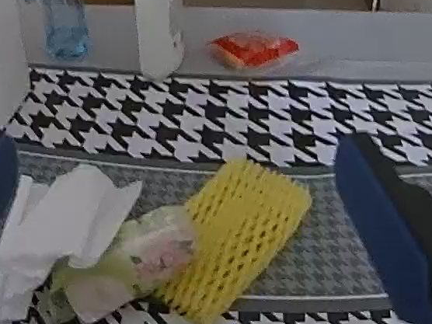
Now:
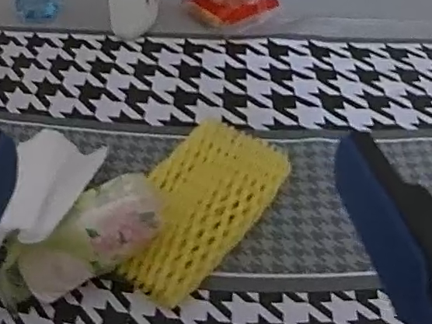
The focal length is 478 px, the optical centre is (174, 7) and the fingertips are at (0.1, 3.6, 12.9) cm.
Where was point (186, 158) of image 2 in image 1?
[216, 192]
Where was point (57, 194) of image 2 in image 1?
[101, 224]
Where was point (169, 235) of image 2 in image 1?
[202, 261]
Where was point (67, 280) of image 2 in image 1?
[109, 302]
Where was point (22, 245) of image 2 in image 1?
[71, 270]
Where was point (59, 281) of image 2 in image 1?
[102, 303]
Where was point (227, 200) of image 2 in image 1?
[254, 231]
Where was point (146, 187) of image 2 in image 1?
[183, 218]
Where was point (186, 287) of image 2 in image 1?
[218, 308]
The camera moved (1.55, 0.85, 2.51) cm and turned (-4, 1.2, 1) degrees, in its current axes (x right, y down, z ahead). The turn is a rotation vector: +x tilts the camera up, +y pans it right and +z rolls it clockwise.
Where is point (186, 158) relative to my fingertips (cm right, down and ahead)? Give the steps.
Same point in image 1: (216, 192)
Lens distortion: too large to triangulate
Depth ≈ 27.1 cm
Right of the camera ≈ 0.7 cm
Down from the camera ≈ 8.9 cm
From the fingertips = (right, down, depth) − fingertips = (0.7, 8.9, 27.1) − (0.1, 3.6, 12.9) = (0.6, 5.3, 14.2) cm
Between the fingers? no
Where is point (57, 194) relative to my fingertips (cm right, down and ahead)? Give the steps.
Same point in image 1: (101, 224)
Lens distortion: too large to triangulate
Depth ≈ 21.3 cm
Right of the camera ≈ -5.6 cm
Down from the camera ≈ 9.0 cm
From the fingertips = (right, down, depth) − fingertips = (-5.6, 9.0, 21.3) − (0.1, 3.6, 12.9) = (-5.7, 5.4, 8.4) cm
Between the fingers? no
